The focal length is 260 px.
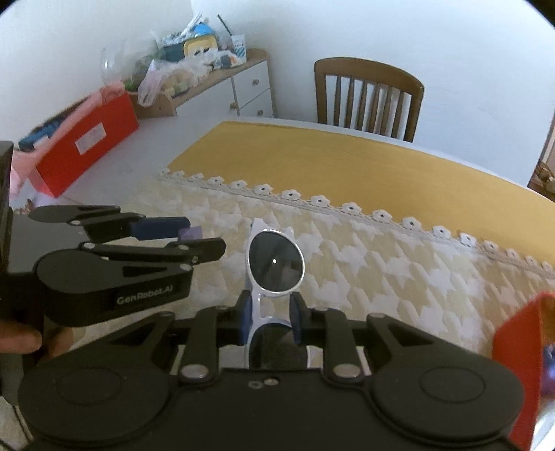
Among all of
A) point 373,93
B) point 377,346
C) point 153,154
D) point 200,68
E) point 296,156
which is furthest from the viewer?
point 373,93

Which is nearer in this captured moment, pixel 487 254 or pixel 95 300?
pixel 95 300

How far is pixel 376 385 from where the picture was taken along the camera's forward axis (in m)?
0.049

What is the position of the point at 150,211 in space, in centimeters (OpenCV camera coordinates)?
(-15.5, -3.3, 30.3)

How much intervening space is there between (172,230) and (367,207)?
0.653 ft

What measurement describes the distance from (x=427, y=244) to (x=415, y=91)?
0.677 metres

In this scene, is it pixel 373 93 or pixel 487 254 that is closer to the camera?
pixel 487 254

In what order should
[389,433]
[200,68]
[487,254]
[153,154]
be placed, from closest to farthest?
[389,433] < [487,254] < [153,154] < [200,68]

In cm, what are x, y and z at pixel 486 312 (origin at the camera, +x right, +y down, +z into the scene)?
(19.5, 6.9, 16.7)

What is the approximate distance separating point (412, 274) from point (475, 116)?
981mm

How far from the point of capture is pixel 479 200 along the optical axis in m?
0.256

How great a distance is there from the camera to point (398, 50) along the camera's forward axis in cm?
67.1

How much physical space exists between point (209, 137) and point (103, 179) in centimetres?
21.1

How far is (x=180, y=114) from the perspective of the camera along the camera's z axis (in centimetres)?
56.8

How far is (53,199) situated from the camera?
386mm

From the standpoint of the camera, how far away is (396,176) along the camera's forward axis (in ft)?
0.974

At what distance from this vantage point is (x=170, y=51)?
0.657 metres

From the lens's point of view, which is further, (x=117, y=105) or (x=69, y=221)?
(x=117, y=105)

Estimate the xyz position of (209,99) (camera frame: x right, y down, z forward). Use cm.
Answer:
(-18.1, -39.9, 65.5)

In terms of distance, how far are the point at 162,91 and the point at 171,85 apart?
64 mm

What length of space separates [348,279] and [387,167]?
18.2 cm

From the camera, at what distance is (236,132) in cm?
42.0

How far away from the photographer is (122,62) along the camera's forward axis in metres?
0.562
